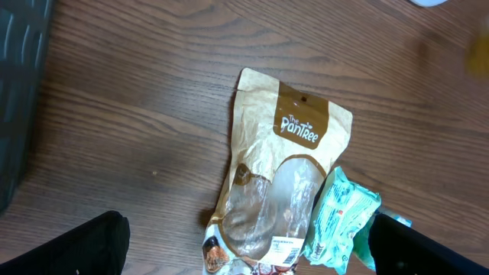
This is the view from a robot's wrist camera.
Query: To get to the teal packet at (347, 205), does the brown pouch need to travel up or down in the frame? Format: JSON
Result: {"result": "down"}
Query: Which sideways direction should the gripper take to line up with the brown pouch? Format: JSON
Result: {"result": "right"}
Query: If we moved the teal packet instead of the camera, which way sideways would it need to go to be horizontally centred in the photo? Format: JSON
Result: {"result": "left"}
